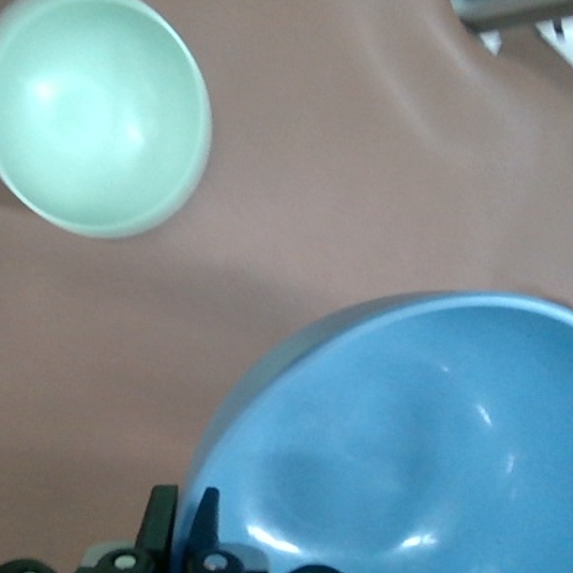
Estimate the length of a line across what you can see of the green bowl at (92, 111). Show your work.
Real span ≈ 13.4 cm
Opposite edges: (11, 190), (171, 29)
Span in the image = sqrt((171 - 11)^2 + (190 - 29)^2) = 227 px
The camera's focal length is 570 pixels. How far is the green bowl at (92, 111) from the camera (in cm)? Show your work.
Depth = focal length * real span / span in the image = 570 * 13.4 / 227 = 33.6 cm
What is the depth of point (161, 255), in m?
0.427
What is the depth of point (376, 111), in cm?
47.7
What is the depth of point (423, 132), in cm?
50.5
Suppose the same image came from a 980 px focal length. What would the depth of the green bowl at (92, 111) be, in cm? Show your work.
Depth = focal length * real span / span in the image = 980 * 13.4 / 227 = 57.9 cm
